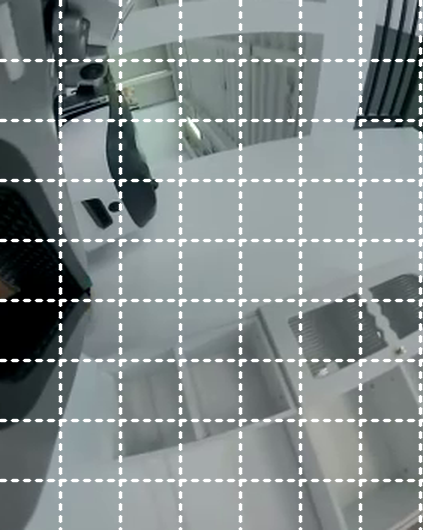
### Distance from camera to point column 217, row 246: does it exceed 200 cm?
No

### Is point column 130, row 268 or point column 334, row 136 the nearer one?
Point column 130, row 268

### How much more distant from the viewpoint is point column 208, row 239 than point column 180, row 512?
65.7 cm

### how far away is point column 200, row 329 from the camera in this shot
88.0 cm

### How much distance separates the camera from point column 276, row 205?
127.2 cm

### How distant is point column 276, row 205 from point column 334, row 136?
107.1 cm

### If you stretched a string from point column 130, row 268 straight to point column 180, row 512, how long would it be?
98.3 cm

